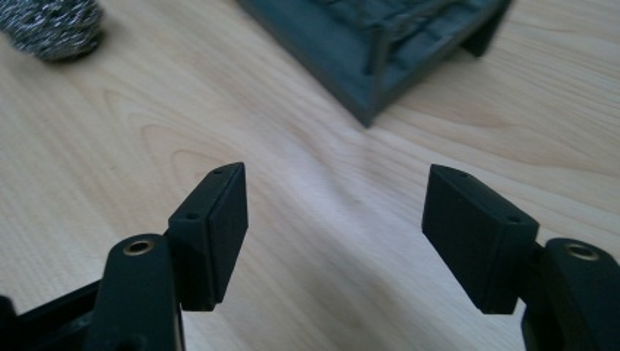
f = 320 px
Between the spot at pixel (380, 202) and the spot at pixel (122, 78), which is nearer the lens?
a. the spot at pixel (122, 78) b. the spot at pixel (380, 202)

b. the spot at pixel (380, 202)

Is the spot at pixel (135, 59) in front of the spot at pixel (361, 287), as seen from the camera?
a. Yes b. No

b. No

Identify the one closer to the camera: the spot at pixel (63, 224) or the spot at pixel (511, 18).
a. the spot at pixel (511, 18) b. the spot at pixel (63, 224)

b. the spot at pixel (63, 224)

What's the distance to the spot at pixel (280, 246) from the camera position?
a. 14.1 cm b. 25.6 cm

a. 14.1 cm

